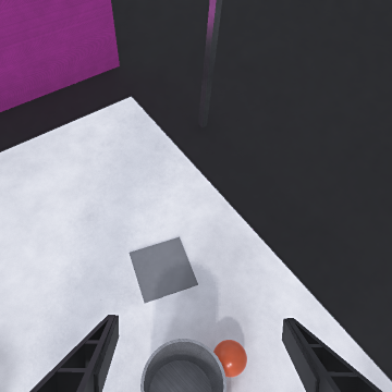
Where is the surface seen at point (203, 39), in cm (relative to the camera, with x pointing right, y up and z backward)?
(4.4, 102.8, -236.0)

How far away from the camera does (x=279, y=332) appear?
1.605ft

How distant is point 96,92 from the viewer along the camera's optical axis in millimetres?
2013

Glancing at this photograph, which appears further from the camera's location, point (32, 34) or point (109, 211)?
point (32, 34)

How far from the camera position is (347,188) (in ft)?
5.75

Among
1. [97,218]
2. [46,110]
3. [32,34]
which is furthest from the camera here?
[46,110]

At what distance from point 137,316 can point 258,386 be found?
178 millimetres

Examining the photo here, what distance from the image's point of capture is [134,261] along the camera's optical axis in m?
0.53

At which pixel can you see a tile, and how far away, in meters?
(162, 269), 0.525 meters

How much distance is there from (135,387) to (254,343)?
0.16 metres

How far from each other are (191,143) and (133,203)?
4.244 ft

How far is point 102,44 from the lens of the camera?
1.98 metres

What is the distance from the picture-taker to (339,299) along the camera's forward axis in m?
1.44

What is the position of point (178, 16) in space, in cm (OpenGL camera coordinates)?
(-12.8, 124.8, -249.3)

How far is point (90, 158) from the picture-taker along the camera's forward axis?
635mm

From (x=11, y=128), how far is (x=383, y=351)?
6.380ft

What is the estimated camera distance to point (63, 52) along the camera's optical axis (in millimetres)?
1866

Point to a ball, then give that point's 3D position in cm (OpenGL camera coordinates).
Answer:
[231, 357], at (4.2, -19.2, -42.8)

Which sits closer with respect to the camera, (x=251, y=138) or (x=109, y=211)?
(x=109, y=211)
